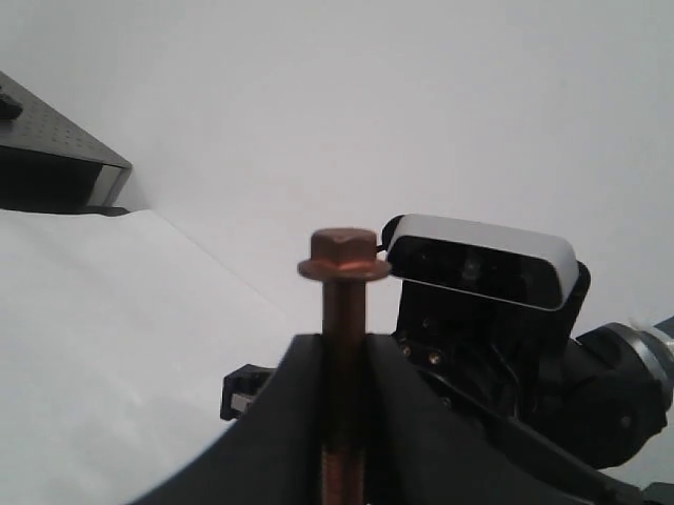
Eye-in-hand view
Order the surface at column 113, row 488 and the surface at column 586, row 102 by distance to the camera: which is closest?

The surface at column 113, row 488

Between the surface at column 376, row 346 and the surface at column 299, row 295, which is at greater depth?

The surface at column 299, row 295

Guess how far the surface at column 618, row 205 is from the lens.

657 millimeters

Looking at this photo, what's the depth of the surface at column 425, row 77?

715 millimeters

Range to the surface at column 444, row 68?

708 millimeters

